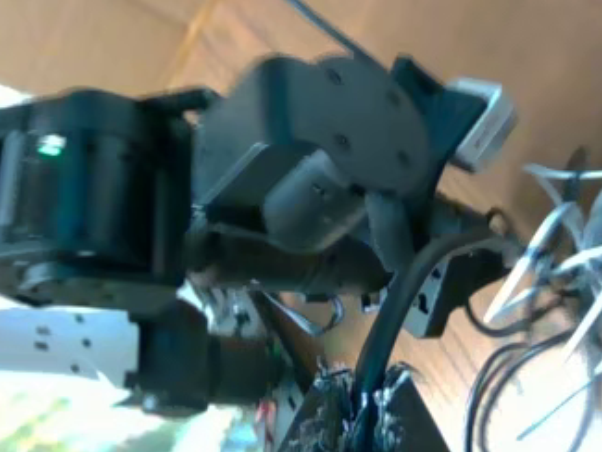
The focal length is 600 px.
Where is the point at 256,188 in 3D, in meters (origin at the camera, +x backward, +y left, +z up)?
(-0.208, 0.015, 0.013)

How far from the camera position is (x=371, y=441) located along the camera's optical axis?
7.2 cm

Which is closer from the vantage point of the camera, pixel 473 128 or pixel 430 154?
pixel 430 154

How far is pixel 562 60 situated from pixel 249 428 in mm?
397

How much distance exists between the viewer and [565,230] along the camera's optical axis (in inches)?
15.21

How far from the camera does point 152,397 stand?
456mm

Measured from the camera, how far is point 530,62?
0.44m

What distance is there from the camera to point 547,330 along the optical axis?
1.255ft

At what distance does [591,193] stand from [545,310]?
0.08 metres

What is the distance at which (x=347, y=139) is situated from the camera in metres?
0.20

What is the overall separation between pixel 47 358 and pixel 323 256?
9.52 inches

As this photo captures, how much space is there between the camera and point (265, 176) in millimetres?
203

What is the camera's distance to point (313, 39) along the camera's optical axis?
26.59 inches

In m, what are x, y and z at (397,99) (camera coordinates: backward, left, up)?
(-0.223, -0.037, 0.048)

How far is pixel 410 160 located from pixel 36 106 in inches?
5.59

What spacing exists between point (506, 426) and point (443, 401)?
5.4cm

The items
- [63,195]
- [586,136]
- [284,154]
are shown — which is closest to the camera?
[284,154]

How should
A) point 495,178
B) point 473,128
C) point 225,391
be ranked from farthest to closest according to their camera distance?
1. point 225,391
2. point 495,178
3. point 473,128

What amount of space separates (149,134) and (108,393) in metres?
0.25

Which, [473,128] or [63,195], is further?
[473,128]

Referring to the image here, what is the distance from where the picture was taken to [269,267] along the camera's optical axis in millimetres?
258

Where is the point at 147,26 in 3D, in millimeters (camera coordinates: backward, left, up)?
(-922, 231, 303)

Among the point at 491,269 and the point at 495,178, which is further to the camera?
the point at 495,178
